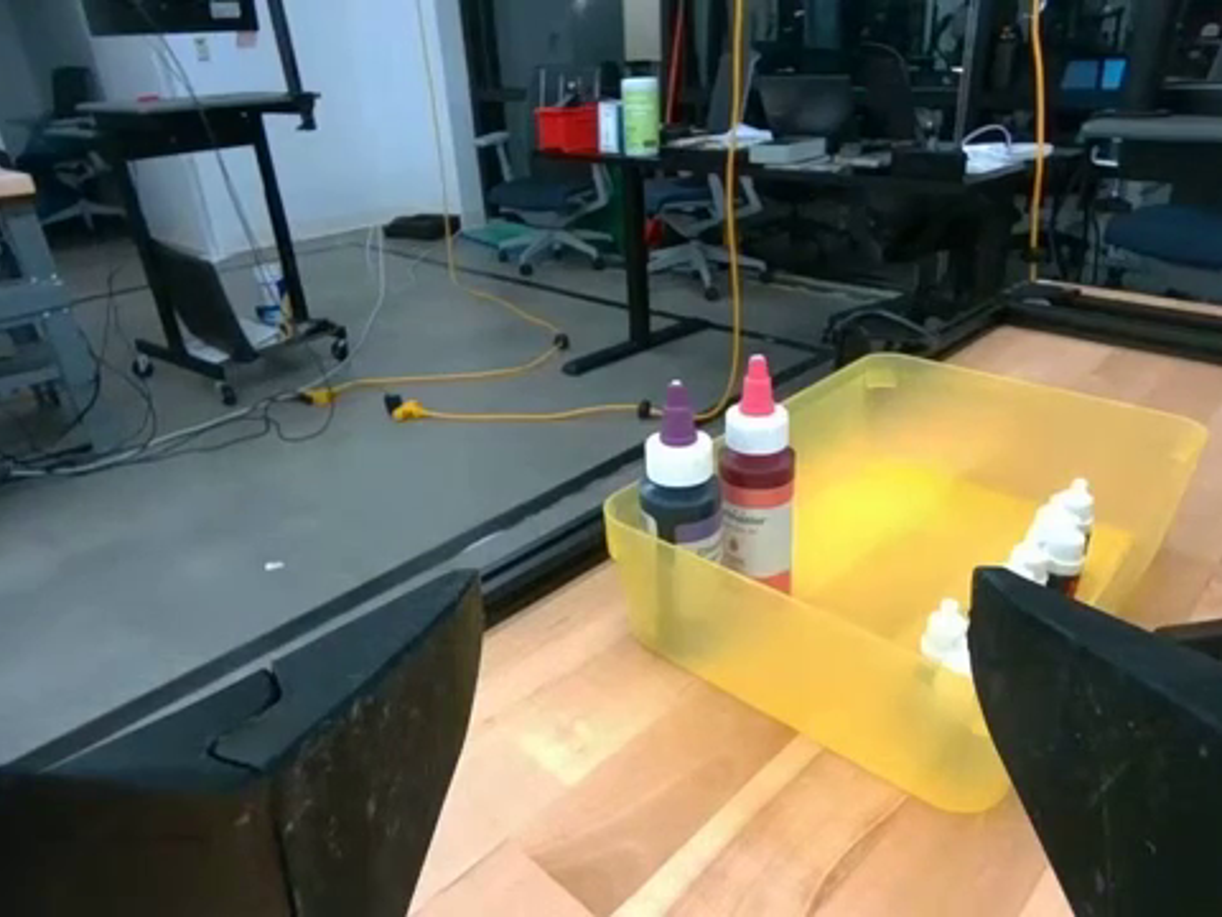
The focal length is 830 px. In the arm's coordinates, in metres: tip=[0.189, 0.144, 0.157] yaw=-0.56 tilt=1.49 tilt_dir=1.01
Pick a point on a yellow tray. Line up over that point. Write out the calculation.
Yellow tray: at (854, 648)
Spot straight below the gripper: below the picture
Error right in the picture ≈ 0.058 m
Error up in the picture ≈ 0.141 m
Picture right, in the arm's axes = (cos(yaw), sin(yaw)) = (cos(-0.56), sin(-0.56)) = (0.847, -0.531)
Picture up, in the arm's axes = (-sin(yaw), cos(yaw)) = (0.531, 0.847)
Move = error right × picture right + error up × picture up = 0.058 × (0.847, -0.531) + 0.141 × (0.531, 0.847) = (0.124, 0.089) m
New position = tip + move = (0.189, 0.144) + (0.124, 0.089) = (0.313, 0.233) m
Distance to move = √(0.124² + 0.089²) = 0.153 m
Lined up already (within 0.02 m)? 0.153 ≥ 0.02, so no
